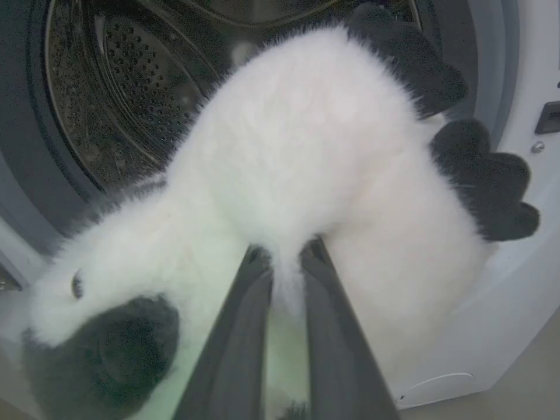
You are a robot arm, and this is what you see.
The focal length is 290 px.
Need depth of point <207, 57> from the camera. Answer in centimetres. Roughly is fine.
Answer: around 47 centimetres
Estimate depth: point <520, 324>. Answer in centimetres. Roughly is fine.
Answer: around 29 centimetres
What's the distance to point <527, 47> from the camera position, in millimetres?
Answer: around 147 millimetres
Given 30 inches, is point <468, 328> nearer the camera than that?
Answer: yes
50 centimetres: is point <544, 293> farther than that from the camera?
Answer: no
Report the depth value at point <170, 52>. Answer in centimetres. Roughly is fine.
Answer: around 47 centimetres
